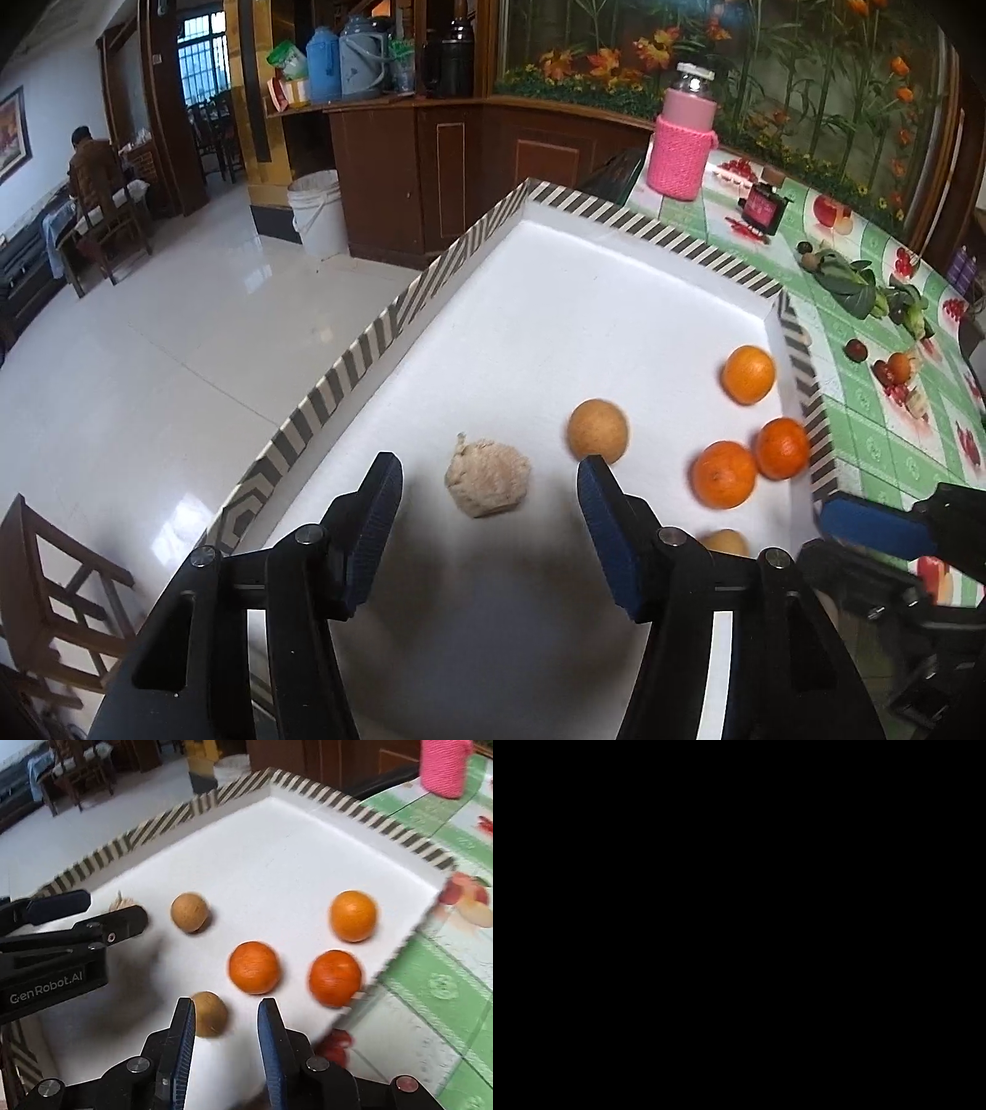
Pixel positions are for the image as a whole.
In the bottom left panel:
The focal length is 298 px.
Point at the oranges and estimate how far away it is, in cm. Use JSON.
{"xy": [254, 967], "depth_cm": 16.2}
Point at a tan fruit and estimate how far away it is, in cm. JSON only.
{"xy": [210, 1013], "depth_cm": 15.4}
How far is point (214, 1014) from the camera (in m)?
0.15
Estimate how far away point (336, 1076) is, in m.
0.07
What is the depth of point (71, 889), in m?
0.24
